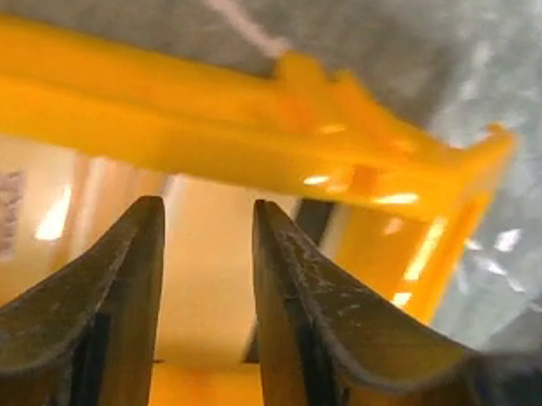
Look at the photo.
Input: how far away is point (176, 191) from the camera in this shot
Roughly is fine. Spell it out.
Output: one hundred ninety-one millimetres
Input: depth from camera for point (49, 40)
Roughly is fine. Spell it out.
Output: one hundred sixty-three millimetres
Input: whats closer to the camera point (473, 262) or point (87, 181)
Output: point (87, 181)
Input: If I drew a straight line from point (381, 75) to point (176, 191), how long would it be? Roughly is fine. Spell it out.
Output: sixty-nine millimetres
